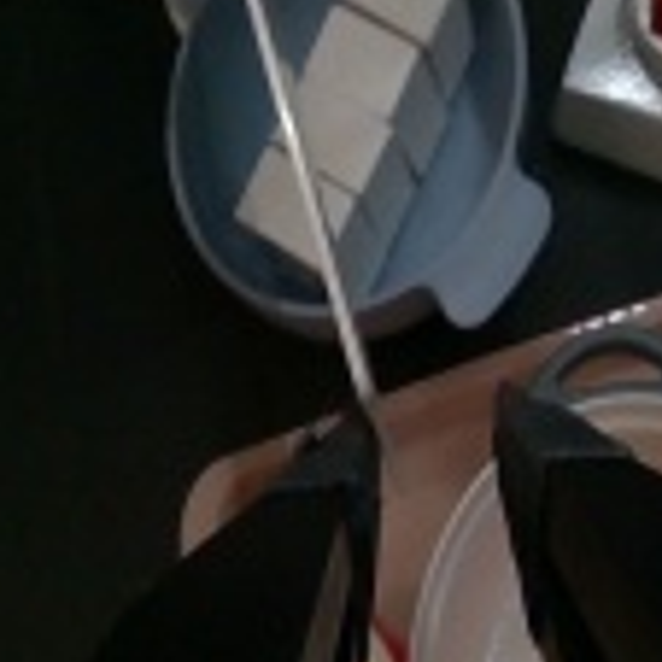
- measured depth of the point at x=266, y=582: 3.5 in.
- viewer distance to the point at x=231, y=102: 13.5 in.
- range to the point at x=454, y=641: 10.8 in.
